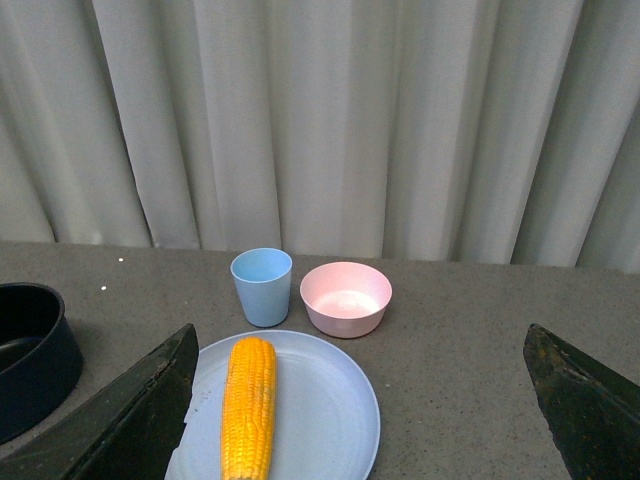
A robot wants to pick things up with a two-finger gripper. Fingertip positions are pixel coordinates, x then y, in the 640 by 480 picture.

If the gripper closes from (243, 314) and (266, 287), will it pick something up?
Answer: Yes

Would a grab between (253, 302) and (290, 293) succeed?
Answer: No

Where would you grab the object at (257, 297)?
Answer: [[230, 300], [298, 288]]

